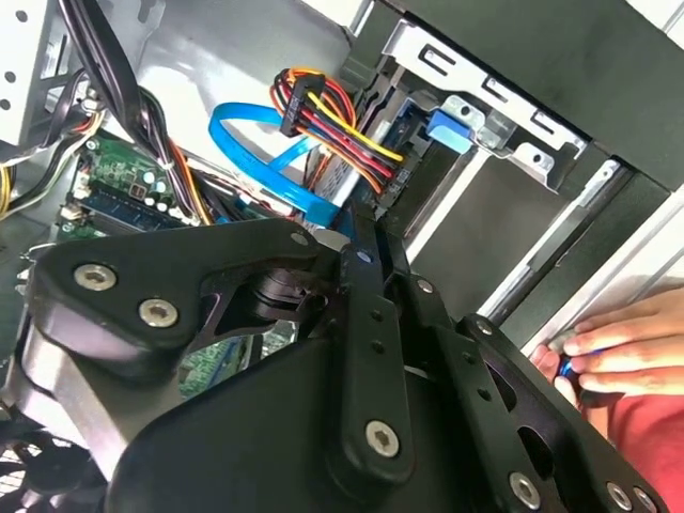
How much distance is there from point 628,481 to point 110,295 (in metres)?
0.102

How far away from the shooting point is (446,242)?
29.1 centimetres

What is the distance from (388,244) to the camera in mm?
142

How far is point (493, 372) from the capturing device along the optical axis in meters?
0.109

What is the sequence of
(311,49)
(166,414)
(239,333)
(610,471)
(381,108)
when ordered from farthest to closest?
(311,49), (381,108), (239,333), (610,471), (166,414)

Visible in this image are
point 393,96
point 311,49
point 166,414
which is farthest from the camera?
point 311,49

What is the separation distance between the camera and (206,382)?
40.4cm

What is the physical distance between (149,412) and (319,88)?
0.136 metres

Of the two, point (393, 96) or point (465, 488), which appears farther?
point (393, 96)

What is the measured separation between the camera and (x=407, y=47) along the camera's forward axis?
0.135 metres

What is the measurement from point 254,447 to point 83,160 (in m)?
0.301

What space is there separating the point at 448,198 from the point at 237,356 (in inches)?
9.22

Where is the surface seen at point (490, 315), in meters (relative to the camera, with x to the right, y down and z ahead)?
(0.067, 0.027, 0.189)

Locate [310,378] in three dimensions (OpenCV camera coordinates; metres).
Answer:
(-0.005, 0.022, 0.077)

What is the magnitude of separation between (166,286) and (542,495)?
70 millimetres

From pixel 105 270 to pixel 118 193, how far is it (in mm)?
271

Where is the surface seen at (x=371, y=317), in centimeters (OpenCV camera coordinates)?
(0.7, 1.3, 8.9)

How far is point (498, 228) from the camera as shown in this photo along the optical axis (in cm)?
23.3

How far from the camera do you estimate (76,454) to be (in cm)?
32.7

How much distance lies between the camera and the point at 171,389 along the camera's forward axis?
70 millimetres

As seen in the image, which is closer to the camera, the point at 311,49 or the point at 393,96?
the point at 393,96

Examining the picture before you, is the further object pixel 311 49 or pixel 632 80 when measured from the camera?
pixel 311 49

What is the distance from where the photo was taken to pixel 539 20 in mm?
128
